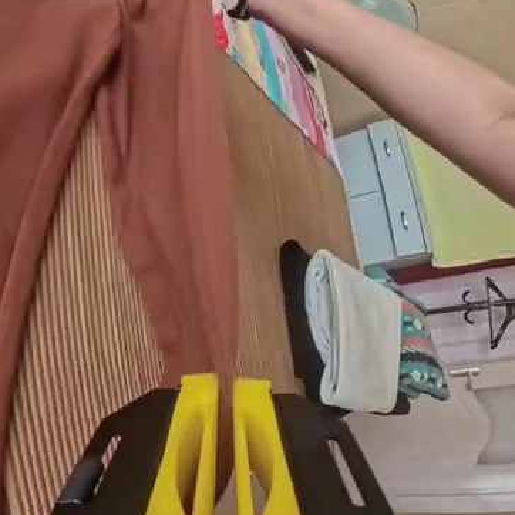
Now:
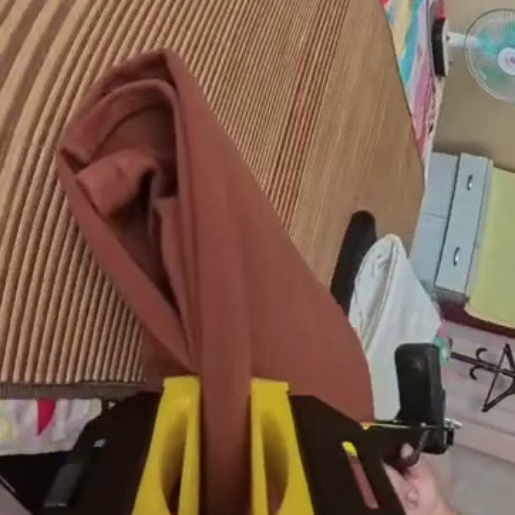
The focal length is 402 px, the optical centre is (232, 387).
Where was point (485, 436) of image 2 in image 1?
[505, 369]
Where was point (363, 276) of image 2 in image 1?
[311, 297]
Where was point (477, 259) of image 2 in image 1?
[424, 214]
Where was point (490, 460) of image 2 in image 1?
out of view
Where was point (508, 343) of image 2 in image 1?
[487, 276]
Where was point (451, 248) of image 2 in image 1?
[396, 215]
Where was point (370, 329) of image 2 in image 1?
[335, 341]
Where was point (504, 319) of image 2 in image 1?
[473, 256]
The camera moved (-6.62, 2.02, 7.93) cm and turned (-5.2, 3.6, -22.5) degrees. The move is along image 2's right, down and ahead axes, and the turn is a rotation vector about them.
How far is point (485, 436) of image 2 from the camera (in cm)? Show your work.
In image 1: (505, 369)
Lens distortion: too large to triangulate
Depth ≈ 230.5 cm
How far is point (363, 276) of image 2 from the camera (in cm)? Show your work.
In image 1: (311, 297)
Lens distortion: too large to triangulate
Depth ≈ 68.9 cm
